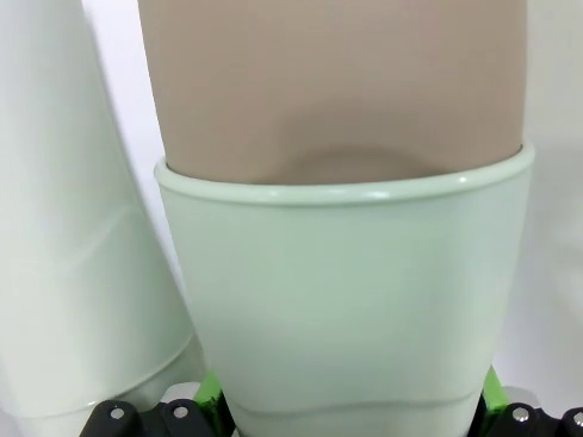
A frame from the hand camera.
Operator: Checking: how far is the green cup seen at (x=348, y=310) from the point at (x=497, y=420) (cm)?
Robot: 5.4 cm
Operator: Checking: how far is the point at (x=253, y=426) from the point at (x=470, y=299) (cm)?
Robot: 5.4 cm
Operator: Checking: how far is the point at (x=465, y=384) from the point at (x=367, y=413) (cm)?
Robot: 2.1 cm
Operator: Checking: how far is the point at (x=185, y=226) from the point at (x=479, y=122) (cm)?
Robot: 4.7 cm
